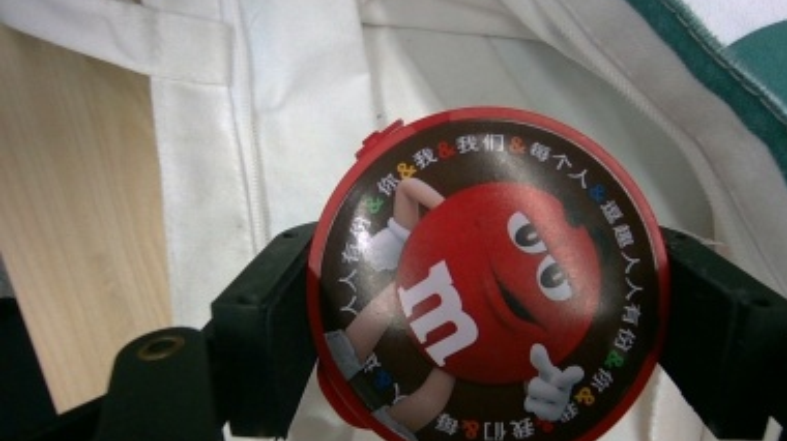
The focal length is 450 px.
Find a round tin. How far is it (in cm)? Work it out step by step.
Location: (489, 263)
Edges: (309, 287), (667, 287)
Apparent size = 667 - 309 = 358 px
Actual size: about 6.2 cm
Distance = focal length * actual size / apparent size = 450 * 6.2 / 358 = 7.8 cm
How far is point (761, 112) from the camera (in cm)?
9.8
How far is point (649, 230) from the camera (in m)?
0.08
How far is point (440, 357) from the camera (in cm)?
7.7
